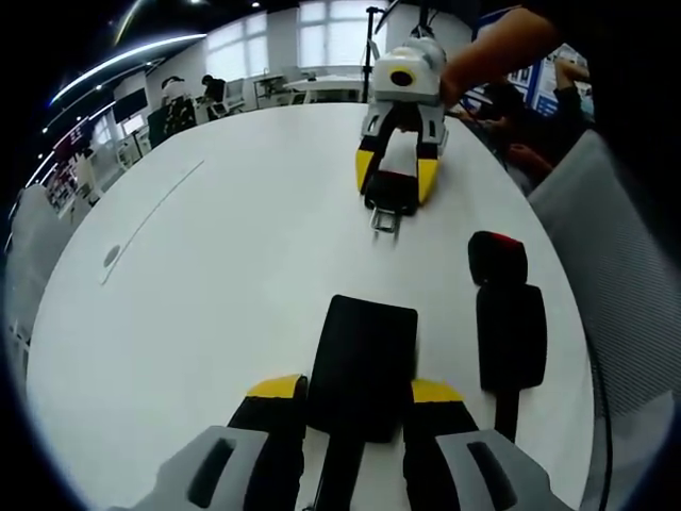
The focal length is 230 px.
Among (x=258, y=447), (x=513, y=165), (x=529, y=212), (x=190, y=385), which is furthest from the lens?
(x=513, y=165)

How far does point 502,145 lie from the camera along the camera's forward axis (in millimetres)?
643

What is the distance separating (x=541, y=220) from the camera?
0.817ft

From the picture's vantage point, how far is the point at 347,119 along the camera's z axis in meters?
0.44

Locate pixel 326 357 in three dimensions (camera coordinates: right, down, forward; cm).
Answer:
(-1.3, 4.1, 10.6)

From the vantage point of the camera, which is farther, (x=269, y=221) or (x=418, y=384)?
(x=269, y=221)

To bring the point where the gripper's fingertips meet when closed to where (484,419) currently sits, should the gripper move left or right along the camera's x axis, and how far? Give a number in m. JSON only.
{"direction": "right", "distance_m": 0.083}

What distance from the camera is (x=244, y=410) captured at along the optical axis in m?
0.07

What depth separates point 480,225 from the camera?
218 millimetres

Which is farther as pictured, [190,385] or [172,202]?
[172,202]

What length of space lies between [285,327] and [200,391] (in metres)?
0.08

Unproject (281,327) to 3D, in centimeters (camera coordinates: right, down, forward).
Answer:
(-5.0, 3.7, 15.0)

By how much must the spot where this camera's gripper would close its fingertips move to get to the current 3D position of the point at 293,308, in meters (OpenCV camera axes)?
(-0.047, -0.034, 0.044)

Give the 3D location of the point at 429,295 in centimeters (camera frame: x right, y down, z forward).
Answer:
(5.8, 1.6, 16.6)

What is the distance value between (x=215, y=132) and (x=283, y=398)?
73.1 centimetres

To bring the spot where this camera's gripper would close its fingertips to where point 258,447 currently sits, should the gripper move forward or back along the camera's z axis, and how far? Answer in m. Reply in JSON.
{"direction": "back", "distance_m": 0.067}

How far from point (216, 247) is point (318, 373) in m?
0.17

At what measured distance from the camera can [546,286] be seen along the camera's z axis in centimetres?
17.0

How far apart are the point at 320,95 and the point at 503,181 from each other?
7.899 feet

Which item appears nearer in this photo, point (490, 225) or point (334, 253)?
point (334, 253)

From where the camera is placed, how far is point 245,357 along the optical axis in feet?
0.45

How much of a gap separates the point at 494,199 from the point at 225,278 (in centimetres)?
33.0

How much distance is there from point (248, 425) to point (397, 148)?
39.2 cm

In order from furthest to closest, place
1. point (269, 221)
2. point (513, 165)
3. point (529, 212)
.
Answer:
point (513, 165)
point (529, 212)
point (269, 221)

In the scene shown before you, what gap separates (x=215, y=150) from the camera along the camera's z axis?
37.3cm

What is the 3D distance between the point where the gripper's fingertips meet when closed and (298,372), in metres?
0.04

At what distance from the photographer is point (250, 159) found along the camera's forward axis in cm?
32.0
